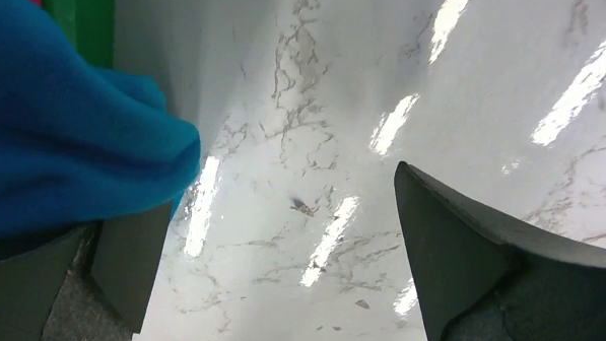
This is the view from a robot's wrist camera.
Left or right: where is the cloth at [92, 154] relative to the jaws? left
